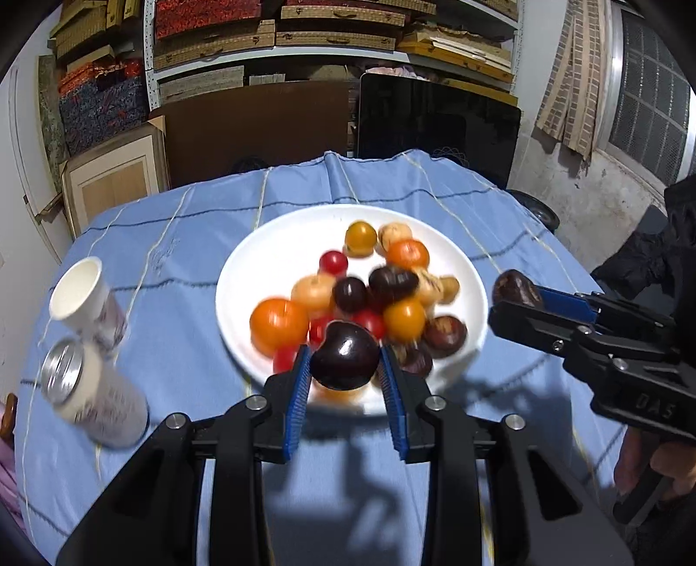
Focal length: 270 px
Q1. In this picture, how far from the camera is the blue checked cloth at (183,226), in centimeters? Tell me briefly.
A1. Along the camera's viewing axis, the blue checked cloth at (183,226) is 35.2 centimeters out.

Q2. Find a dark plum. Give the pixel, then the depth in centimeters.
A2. (344,355), 10.9 centimeters

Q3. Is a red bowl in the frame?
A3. No.

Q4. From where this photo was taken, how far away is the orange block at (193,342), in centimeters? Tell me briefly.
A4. The camera can't see the orange block from here.

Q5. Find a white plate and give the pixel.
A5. (244,278)

